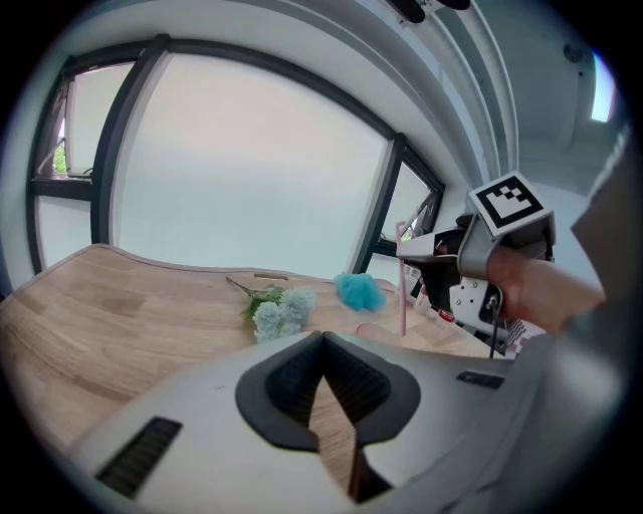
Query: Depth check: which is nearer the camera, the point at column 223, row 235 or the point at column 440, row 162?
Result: the point at column 223, row 235
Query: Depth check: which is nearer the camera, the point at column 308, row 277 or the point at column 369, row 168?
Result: the point at column 308, row 277
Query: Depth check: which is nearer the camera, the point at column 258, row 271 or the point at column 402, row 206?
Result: the point at column 258, row 271
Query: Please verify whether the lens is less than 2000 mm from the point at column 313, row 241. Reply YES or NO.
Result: YES
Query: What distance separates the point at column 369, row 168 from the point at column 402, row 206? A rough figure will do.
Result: 619 mm
